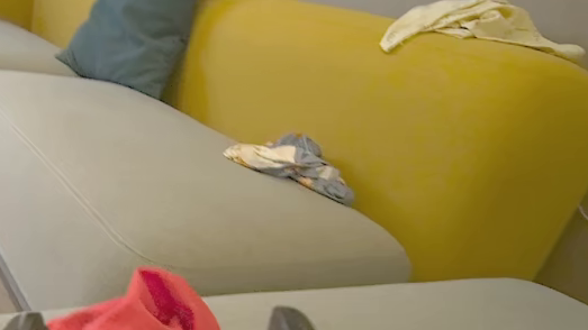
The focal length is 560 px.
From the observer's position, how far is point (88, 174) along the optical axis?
82.3 centimetres

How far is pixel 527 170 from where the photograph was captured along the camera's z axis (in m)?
1.025

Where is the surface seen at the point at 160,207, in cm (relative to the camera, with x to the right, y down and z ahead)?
(-18.3, 5.8, 75.9)

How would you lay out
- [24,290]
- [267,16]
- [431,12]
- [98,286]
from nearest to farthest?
[98,286], [24,290], [431,12], [267,16]

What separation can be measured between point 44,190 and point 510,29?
89.4cm

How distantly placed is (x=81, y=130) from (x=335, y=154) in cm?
50.1

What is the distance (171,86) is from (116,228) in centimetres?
95.6

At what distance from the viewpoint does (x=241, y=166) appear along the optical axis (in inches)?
40.24

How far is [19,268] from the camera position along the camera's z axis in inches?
34.59

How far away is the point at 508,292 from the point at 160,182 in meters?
0.509

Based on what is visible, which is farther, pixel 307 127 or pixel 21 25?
pixel 21 25

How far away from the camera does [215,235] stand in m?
0.739

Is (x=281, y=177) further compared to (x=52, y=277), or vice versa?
(x=281, y=177)

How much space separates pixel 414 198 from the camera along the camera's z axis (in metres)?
1.046

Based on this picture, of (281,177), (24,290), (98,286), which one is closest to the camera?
(98,286)

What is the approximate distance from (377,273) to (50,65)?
1.216 metres

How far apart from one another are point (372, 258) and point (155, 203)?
0.351m

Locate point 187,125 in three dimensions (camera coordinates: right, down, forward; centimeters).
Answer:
(-23.1, -8.8, 122.3)

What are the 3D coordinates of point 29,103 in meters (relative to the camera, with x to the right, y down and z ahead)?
(-0.546, -0.135, 1.104)

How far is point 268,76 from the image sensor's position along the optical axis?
4.373 feet

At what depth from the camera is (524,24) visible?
1198 millimetres

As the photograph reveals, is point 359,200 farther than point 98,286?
Yes

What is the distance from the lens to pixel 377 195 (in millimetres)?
1090
